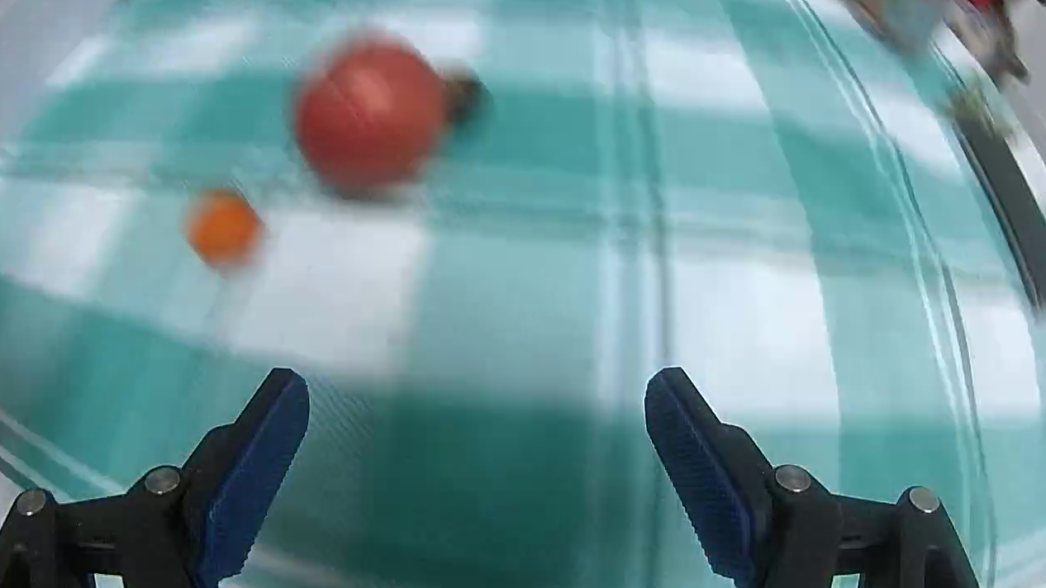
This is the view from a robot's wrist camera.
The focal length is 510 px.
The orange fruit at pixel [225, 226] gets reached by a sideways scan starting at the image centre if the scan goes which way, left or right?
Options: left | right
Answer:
left
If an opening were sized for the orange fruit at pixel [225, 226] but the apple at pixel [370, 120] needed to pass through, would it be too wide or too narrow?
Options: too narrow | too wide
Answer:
too narrow
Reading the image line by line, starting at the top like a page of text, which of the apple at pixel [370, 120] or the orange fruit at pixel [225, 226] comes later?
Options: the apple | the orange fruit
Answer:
the orange fruit
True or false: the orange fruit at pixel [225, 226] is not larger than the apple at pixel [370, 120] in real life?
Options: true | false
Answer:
true
